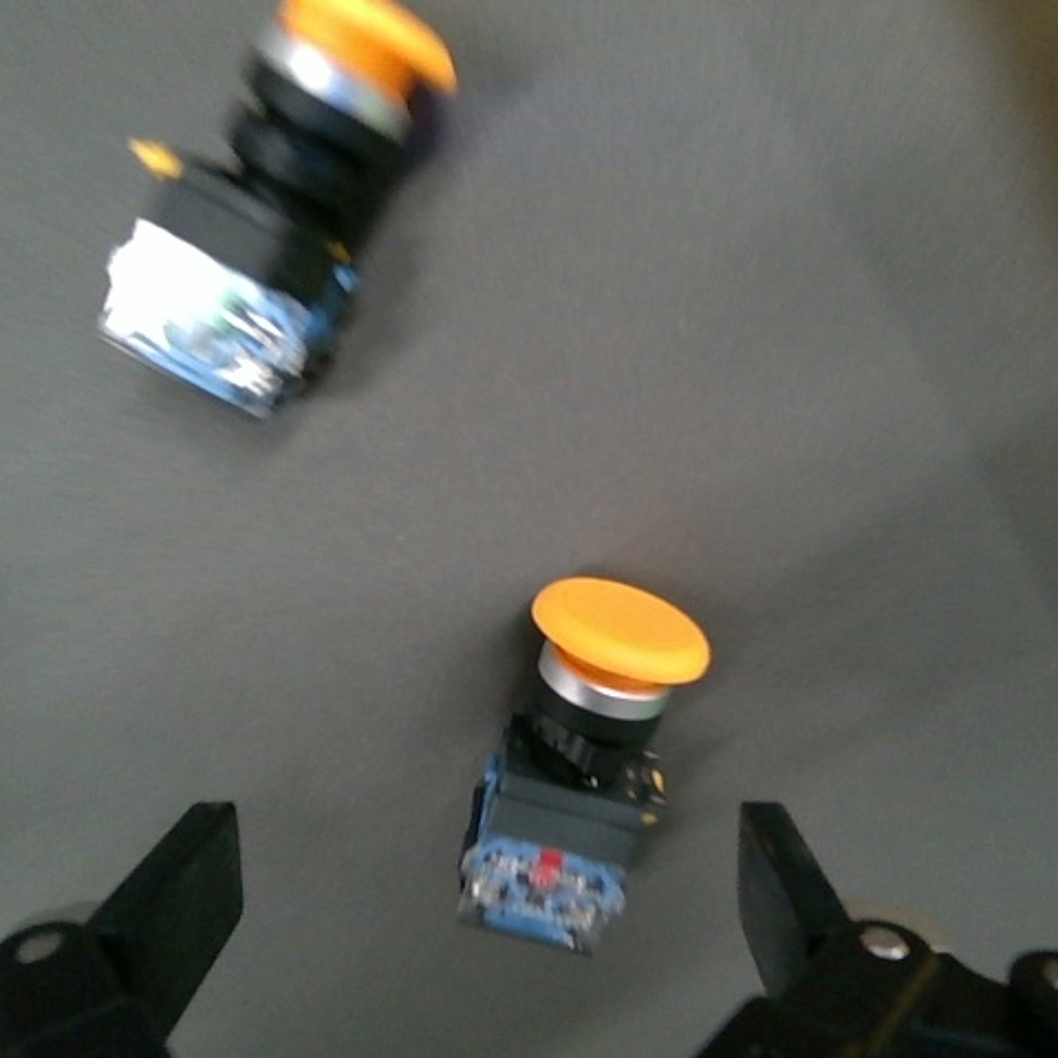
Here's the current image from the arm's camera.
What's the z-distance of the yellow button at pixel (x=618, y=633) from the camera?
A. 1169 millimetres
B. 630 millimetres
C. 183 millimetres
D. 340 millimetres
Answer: C
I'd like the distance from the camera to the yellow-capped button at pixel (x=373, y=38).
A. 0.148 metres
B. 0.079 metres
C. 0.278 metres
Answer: A
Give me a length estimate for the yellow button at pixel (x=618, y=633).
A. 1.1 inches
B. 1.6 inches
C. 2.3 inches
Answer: B
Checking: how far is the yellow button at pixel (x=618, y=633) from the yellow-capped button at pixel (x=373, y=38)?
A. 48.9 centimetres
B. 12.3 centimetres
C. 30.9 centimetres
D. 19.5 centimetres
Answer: B
